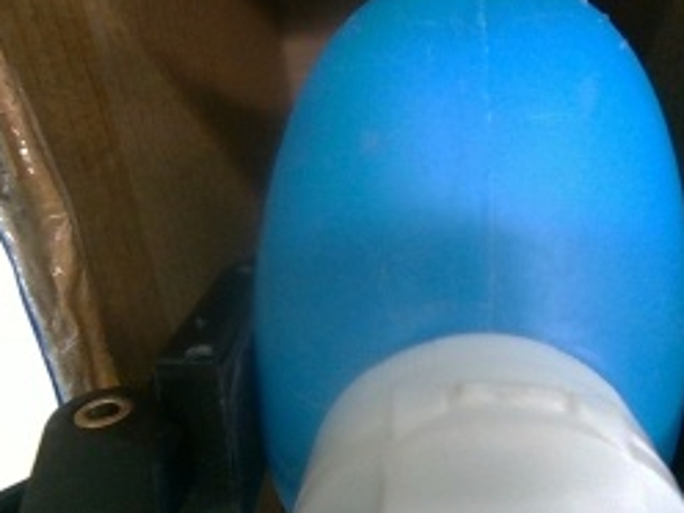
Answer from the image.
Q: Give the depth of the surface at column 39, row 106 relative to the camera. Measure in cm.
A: approx. 7.4 cm
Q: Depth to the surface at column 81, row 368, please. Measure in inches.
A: approx. 2.7 in
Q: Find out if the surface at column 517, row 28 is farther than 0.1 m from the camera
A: no
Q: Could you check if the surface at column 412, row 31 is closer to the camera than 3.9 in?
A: yes
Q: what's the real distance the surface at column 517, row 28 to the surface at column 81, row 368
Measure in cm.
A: approx. 6.3 cm
